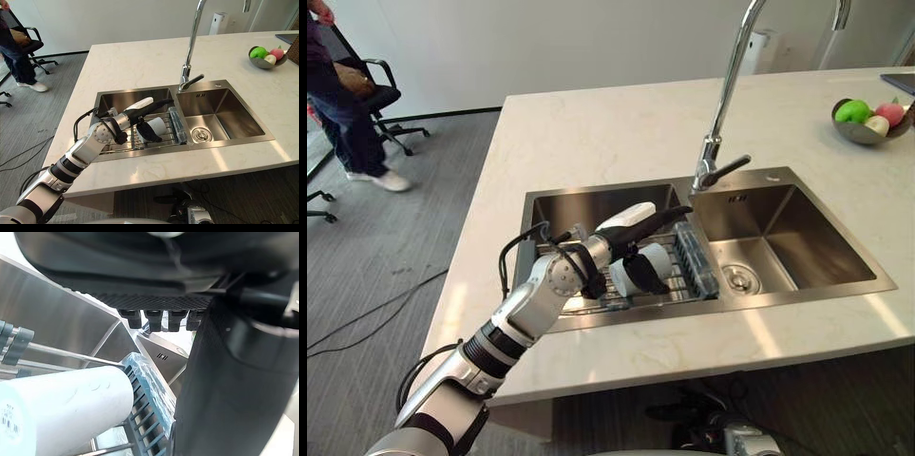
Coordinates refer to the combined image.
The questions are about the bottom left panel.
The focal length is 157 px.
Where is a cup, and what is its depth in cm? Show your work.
Pixel: (57, 410)
Endpoints: (54, 373), (65, 454)
Apparent size = √((65 − 54)² + (454 − 373)²) = 82 px
True size ≈ 6.7 cm
Distance from the camera = focal length × true size ÷ apparent size = 157 × 6.7 ÷ 82 = 12.8 cm
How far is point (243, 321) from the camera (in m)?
0.046
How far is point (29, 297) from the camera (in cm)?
29.0
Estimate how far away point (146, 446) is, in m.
0.239
